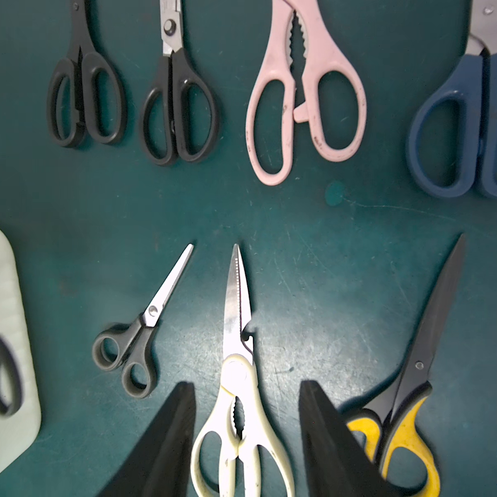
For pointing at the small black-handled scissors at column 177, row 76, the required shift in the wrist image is up.
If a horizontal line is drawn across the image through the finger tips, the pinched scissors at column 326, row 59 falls above it.
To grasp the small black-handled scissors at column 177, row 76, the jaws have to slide left.
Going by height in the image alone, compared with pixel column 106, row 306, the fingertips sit lower.
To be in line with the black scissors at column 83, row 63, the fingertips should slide 127 millimetres left.
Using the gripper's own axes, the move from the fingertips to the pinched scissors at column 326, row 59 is 52 millimetres right, 107 millimetres up and 138 millimetres forward.
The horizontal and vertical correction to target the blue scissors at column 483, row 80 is 131 millimetres right and 96 millimetres up.
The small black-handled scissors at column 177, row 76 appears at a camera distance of 198 millimetres.
